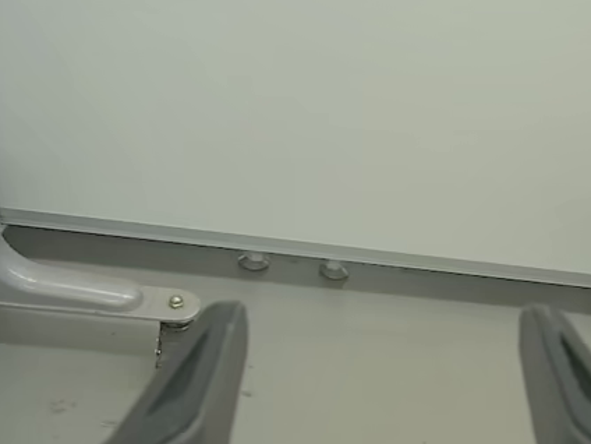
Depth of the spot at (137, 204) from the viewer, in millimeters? 783 millimeters
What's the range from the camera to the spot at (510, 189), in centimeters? 76.3 centimeters
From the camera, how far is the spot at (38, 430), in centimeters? 64.8 centimeters
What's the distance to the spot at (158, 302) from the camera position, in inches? 27.7 inches
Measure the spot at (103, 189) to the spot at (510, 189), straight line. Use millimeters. 456 millimeters
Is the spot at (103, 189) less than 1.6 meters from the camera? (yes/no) yes
